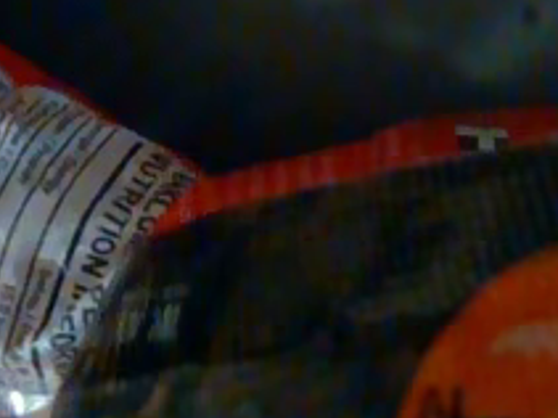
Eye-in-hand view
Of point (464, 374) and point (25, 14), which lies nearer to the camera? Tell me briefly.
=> Point (464, 374).
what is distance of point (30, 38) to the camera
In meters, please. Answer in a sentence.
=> That's 0.115 m.
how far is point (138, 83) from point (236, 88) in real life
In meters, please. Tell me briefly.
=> Somewhere around 0.014 m.
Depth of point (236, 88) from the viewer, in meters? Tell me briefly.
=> 0.118 m.
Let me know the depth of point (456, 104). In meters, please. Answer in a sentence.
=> Point (456, 104) sits about 0.113 m away.
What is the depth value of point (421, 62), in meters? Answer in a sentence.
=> Its depth is about 0.112 m.
